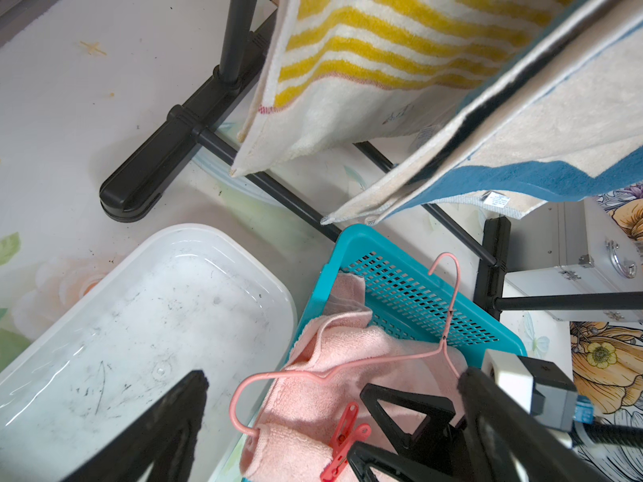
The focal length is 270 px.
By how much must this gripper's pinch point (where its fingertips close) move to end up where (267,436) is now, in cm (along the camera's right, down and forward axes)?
(-4.4, 8.2, 10.3)

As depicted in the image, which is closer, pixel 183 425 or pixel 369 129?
pixel 183 425

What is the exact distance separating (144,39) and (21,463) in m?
0.409

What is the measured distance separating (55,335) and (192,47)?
34.3 cm

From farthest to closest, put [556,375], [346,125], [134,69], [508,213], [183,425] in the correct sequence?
[508,213]
[134,69]
[346,125]
[556,375]
[183,425]

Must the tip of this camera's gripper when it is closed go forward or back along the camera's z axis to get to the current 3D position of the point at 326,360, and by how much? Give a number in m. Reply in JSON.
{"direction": "forward", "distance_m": 0.134}

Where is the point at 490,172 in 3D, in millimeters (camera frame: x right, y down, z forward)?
(170, -65, 260)

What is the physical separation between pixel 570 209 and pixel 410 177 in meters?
0.523

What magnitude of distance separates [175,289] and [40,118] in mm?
203

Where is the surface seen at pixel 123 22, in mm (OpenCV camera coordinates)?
(-237, -247, 333)

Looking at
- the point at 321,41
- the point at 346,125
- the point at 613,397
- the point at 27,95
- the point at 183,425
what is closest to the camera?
the point at 183,425

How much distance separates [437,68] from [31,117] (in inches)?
14.96

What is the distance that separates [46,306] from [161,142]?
0.563 ft

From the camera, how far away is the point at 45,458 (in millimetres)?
236

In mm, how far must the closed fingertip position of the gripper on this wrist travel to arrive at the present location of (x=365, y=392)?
172

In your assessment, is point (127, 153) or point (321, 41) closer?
point (321, 41)

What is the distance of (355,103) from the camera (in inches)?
8.24

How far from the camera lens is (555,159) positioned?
0.265 m

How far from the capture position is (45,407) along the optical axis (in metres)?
0.242

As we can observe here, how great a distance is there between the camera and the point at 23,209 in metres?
0.262

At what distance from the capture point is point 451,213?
541 mm

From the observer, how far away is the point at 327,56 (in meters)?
0.155

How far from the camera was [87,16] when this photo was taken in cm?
31.7

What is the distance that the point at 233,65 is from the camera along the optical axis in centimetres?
31.3

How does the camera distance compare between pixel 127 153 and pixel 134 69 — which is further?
pixel 134 69

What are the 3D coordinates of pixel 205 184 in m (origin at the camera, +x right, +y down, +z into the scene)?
(-0.139, -0.065, 0.337)

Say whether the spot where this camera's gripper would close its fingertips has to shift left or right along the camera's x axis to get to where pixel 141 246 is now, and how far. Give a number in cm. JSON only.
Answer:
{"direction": "left", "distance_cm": 15.6}
